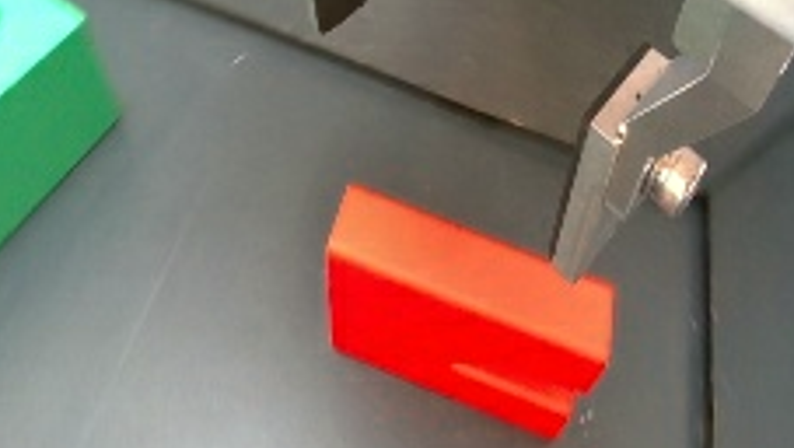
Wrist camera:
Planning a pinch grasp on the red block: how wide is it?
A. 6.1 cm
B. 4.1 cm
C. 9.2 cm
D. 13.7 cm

A

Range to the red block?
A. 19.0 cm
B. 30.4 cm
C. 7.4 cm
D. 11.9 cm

A

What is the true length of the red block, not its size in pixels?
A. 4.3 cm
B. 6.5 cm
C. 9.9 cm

C

